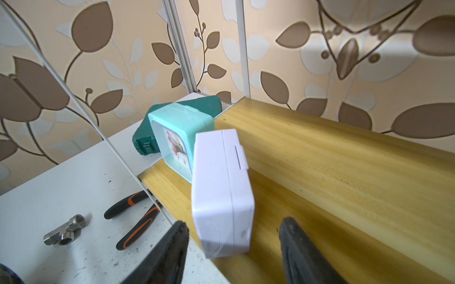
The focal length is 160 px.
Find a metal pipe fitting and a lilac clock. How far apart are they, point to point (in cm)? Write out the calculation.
Metal pipe fitting: at (65, 230), depth ~ 29.5 cm
Lilac clock: at (223, 192), depth ~ 8.4 cm
Gap across the image ~ 33.1 cm
Depth gap = 29.5 - 8.4 = 21.1 cm
Total distance = sqrt(gap across the image**2 + depth gap**2) = sqrt(33.1**2 + 21.1**2) = 39.3 cm
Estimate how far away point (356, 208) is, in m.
0.127
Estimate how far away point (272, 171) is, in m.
0.161
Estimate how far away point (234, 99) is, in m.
0.635
